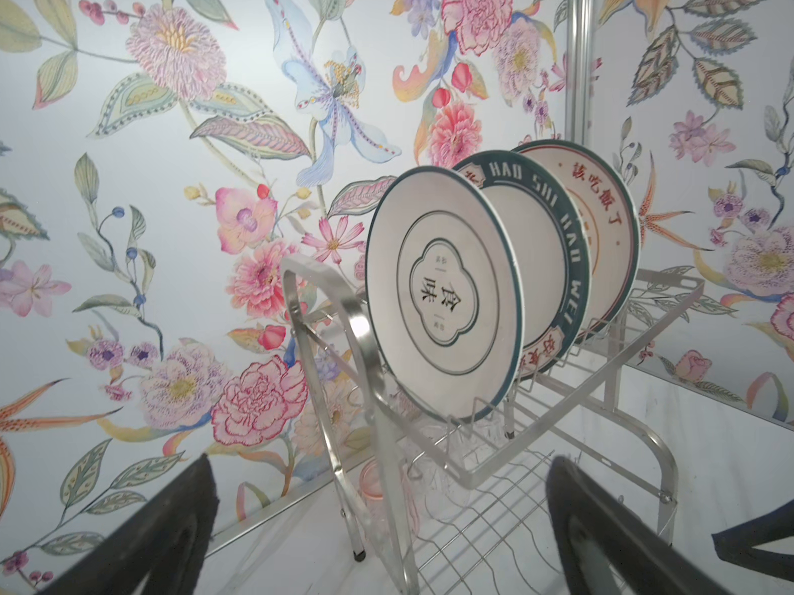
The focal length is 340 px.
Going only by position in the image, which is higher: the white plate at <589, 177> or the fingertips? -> the white plate at <589, 177>
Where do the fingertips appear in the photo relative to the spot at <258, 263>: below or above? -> below
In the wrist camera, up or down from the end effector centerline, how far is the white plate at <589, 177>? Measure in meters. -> up 0.032
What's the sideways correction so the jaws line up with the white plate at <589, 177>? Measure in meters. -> right 0.190
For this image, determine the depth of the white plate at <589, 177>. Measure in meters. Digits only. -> 0.304
